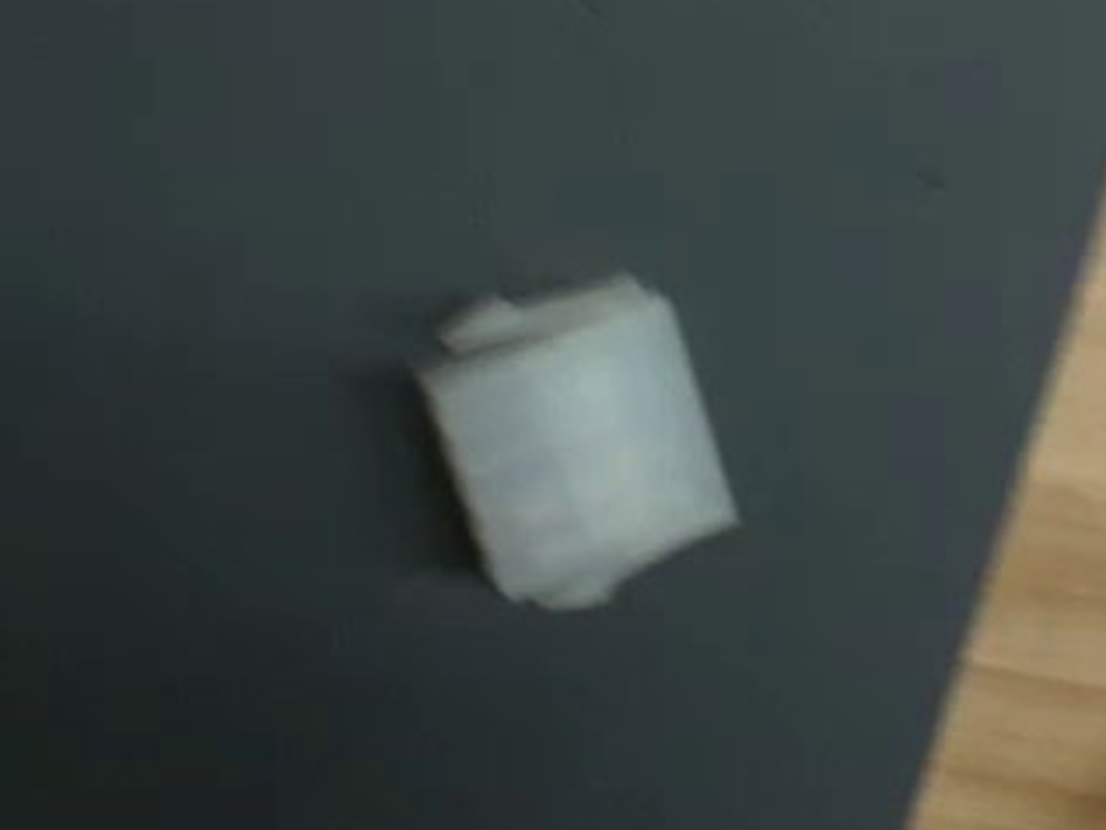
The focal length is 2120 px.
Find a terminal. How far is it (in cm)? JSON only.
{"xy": [575, 439], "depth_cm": 21.2}
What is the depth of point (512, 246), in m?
0.217
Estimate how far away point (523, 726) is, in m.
0.227
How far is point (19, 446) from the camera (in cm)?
20.1
